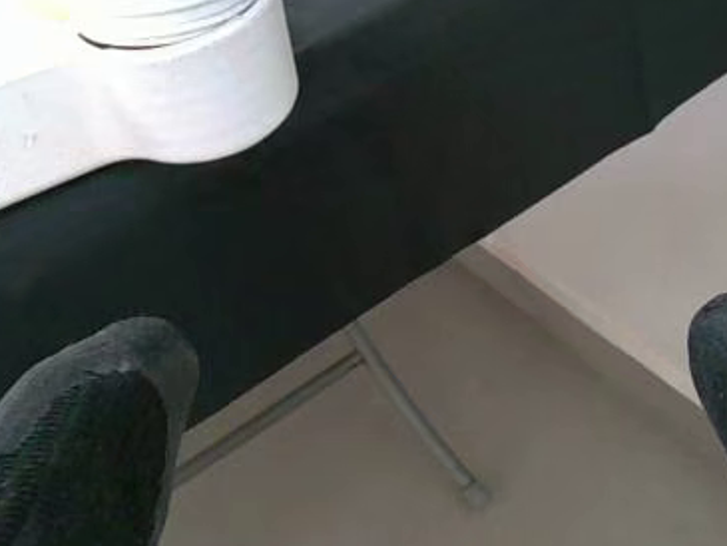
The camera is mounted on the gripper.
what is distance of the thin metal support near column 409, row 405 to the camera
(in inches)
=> I'd estimate 37.9 inches.
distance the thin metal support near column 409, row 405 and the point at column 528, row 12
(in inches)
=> 27.6 inches
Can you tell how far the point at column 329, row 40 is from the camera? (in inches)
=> Estimated at 10.8 inches.
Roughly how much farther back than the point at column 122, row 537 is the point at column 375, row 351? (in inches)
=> 36.7 inches more distance.
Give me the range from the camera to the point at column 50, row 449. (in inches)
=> It's about 2.8 inches away.
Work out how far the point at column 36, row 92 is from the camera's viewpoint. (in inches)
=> I'd estimate 9.5 inches.
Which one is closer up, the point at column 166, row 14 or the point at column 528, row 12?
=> It looks like the point at column 166, row 14 is nearer.
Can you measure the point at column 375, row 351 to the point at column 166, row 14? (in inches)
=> Looks like 31.4 inches.
